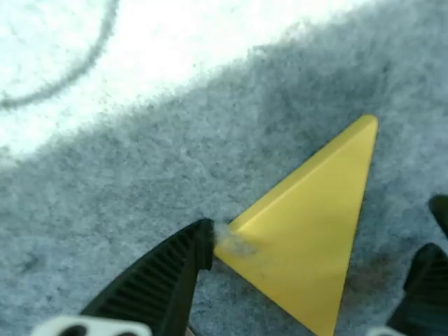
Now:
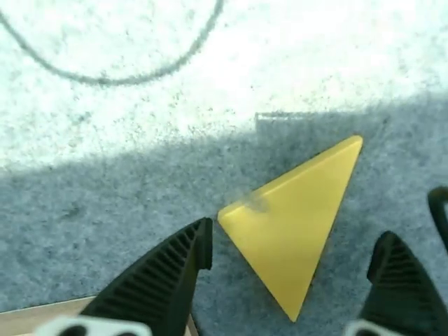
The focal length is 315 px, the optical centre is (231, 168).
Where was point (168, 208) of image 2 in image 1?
[138, 236]
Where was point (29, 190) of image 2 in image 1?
out of view
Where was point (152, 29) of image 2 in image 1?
[44, 19]
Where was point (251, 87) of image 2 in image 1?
[194, 64]
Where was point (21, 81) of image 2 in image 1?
out of view
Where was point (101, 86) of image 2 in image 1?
[7, 110]
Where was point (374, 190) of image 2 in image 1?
[389, 161]
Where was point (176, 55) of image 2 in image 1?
[85, 46]
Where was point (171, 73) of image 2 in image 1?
[86, 72]
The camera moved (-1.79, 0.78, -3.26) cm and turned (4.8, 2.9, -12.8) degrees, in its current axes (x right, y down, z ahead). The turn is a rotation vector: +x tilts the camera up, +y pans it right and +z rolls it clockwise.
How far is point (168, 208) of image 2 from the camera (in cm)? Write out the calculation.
In image 1: (138, 236)
Lens distortion: small
Corrected for the turn = (138, 236) rotated by (-4.8, -2.9, 12.8) degrees = (102, 240)
Disparity in x = 102 - 168 = -66 px
Pixels from centre = 102 - 231 = -129 px
Depth = (focal length * move right - pixels from centre * move ahead) / disparity = (315 * (-1.79) - (-129) * (-3.26)) / (-66) = (-563.85 - 420.54) / (-66) = -984.39 / (-66) = 14.9 cm
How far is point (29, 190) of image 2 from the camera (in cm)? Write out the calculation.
In image 1: out of view, so can't triangulate
Depth: about 15.1 cm
